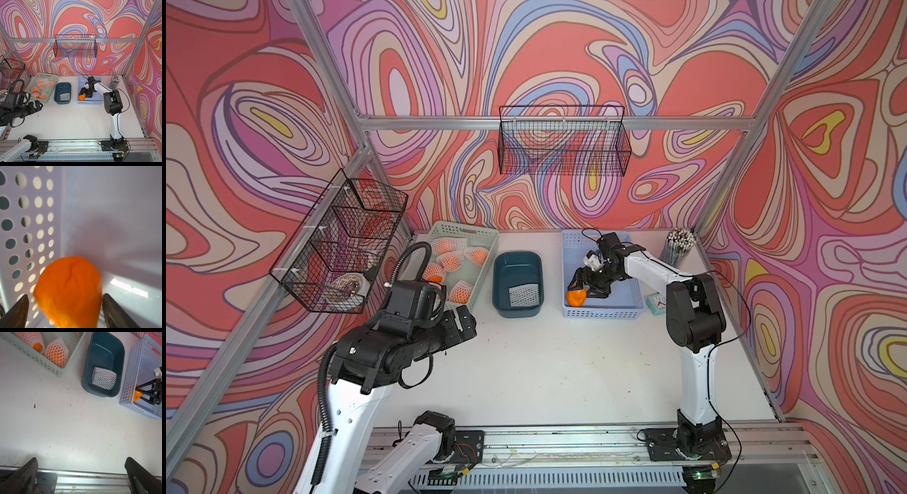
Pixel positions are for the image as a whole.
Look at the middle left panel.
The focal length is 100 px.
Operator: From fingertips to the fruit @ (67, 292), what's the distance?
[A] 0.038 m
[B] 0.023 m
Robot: B
